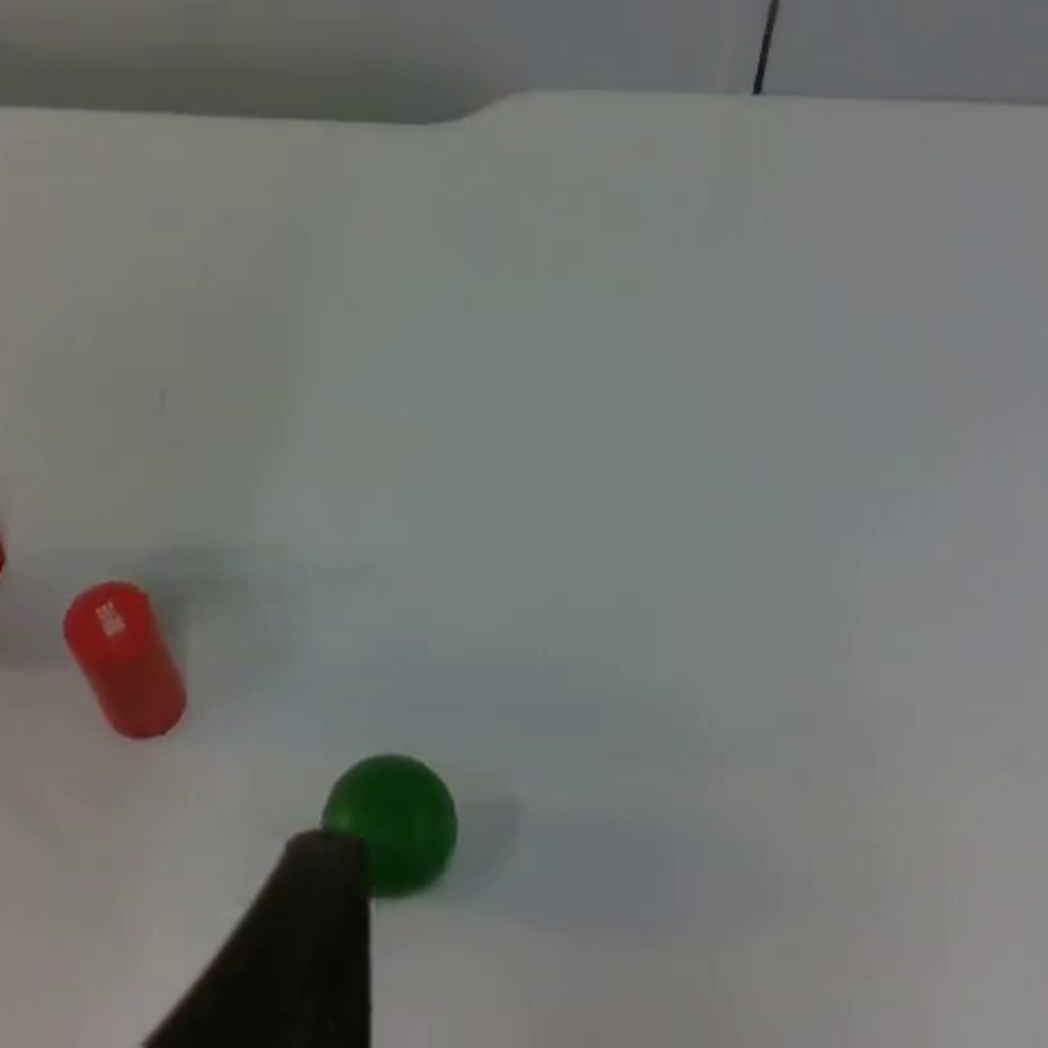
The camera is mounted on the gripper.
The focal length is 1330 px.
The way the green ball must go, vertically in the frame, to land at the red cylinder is up.
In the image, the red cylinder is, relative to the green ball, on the left.
